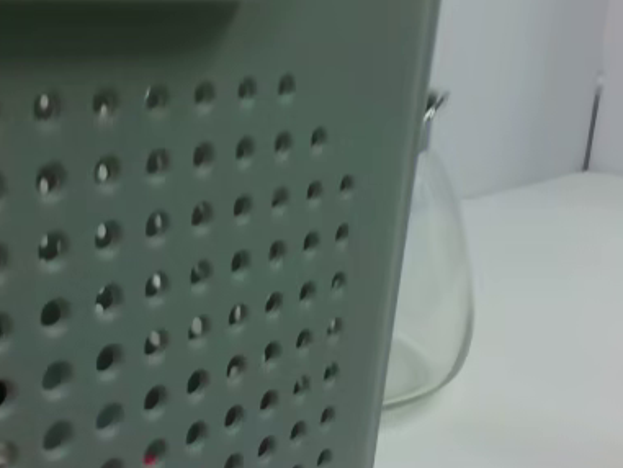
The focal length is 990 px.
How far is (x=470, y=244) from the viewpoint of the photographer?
2.029 feet

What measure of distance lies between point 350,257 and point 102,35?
82 millimetres

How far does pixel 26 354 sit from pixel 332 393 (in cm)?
8.4

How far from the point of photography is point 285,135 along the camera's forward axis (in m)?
0.18

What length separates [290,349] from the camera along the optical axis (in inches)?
7.70

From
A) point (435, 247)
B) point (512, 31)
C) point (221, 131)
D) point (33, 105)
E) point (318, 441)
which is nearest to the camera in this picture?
point (33, 105)

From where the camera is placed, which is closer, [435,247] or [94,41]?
[94,41]

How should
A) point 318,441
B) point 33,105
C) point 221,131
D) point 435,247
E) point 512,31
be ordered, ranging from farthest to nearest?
point 512,31 > point 435,247 > point 318,441 > point 221,131 > point 33,105

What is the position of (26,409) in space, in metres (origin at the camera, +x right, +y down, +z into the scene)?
(-0.042, 0.026, 0.145)

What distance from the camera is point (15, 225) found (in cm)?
13.7

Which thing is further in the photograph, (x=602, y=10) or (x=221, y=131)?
(x=602, y=10)

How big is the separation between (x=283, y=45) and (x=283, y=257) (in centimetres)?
4.0

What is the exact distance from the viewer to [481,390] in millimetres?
408

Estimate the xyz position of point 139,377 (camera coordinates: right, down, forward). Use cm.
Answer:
(-2.8, 2.4, 16.3)

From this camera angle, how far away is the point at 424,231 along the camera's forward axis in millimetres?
369

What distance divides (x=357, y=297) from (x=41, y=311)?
0.273 feet

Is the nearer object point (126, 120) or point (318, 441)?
point (126, 120)

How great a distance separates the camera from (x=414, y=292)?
14.62 inches

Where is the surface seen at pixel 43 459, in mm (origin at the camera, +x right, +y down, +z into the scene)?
(-41, 35, 150)

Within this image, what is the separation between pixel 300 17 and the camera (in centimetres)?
17.5

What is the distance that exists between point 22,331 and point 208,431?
0.164ft

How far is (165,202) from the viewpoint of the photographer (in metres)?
0.16
